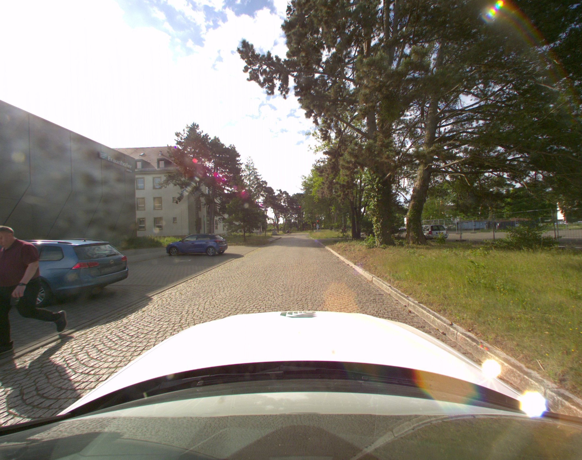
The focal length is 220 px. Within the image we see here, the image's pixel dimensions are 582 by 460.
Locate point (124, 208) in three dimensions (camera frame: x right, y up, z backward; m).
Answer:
(-18.45, 2.11, -23.48)

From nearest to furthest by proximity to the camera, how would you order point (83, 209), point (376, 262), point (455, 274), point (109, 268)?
point (455, 274) < point (109, 268) < point (376, 262) < point (83, 209)

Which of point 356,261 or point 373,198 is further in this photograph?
point 373,198

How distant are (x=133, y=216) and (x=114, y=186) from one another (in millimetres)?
3784

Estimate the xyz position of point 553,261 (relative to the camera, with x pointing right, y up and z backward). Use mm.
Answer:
(6879, -862, -5794)

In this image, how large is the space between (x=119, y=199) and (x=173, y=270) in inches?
768

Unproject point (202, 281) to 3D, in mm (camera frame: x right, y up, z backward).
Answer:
(-2976, -1688, -6999)

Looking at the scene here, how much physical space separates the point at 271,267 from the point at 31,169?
781 inches

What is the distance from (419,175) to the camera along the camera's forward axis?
1277cm

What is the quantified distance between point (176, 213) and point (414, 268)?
39.2m

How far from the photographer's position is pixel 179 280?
7.58 meters

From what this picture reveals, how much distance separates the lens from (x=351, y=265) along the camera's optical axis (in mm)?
9005

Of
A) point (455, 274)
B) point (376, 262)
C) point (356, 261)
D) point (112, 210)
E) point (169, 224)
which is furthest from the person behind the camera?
point (169, 224)

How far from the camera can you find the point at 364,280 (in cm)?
663

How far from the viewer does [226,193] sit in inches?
1586

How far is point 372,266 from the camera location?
24.8ft

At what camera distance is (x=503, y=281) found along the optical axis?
170 inches

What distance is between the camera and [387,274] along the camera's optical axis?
582 centimetres

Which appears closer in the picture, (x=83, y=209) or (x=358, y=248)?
(x=358, y=248)

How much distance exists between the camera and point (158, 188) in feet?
122

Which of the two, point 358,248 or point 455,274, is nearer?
point 455,274

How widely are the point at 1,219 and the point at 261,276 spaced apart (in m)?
18.8

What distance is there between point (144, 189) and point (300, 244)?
31.2m
